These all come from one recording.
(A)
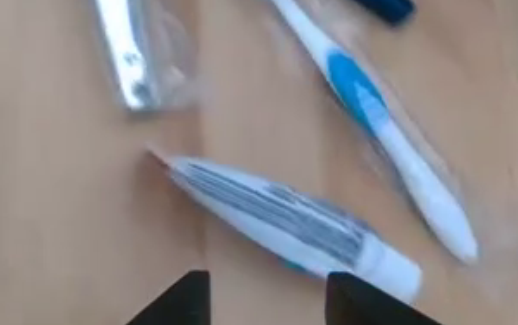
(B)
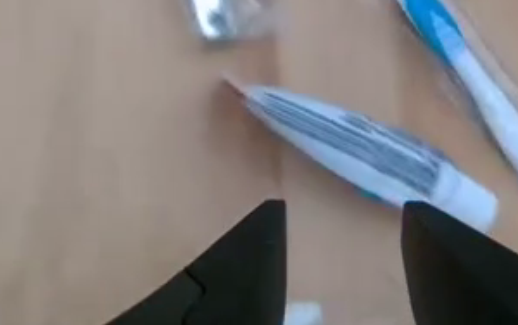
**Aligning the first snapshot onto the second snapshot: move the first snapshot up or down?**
up

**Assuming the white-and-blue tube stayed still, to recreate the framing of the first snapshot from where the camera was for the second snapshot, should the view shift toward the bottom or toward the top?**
toward the top

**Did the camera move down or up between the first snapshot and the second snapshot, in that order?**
down

